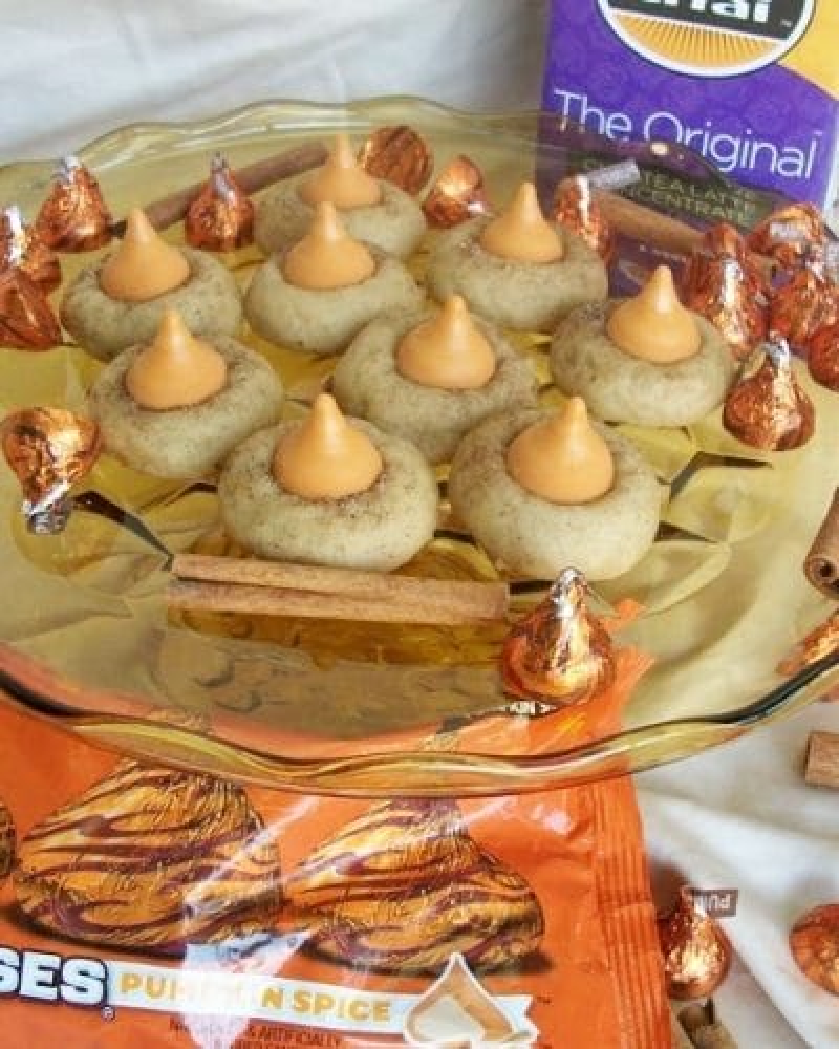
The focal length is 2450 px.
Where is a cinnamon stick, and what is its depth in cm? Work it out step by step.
Position in the image: (330, 592)
Endpoints: (170, 584), (506, 605)
Size in the image = √((506 - 170)² + (605 - 584)²) = 337 px
Actual size ≈ 6.9 cm
Depth = focal length × actual size / size in the image = 2450 × 6.9 / 337 = 50.2 cm
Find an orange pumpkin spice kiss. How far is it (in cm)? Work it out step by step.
Position in the image: (563, 458)
Endpoints: (510, 445), (613, 468)
Size in the image = √((613 - 510)² + (468 - 445)²) = 106 px
Actual size ≈ 2.2 cm
Depth = focal length × actual size / size in the image = 2450 × 2.2 / 106 = 50.8 cm
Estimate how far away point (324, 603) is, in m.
0.501
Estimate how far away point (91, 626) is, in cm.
51.0
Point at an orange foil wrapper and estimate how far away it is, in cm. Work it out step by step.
Position in the image: (726, 288)
Endpoints: (707, 231), (747, 355)
Size in the image = √((747 - 707)² + (355 - 231)²) = 130 px
Actual size ≈ 3.1 cm
Depth = focal length × actual size / size in the image = 2450 × 3.1 / 130 = 58.4 cm
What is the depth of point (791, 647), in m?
0.503
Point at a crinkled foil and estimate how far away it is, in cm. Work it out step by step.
Position in the image: (558, 649)
Endpoints: (542, 701), (582, 575)
Size in the image = √((582 - 542)² + (701 - 575)²) = 132 px
Actual size ≈ 2.6 cm
Depth = focal length × actual size / size in the image = 2450 × 2.6 / 132 = 48.3 cm
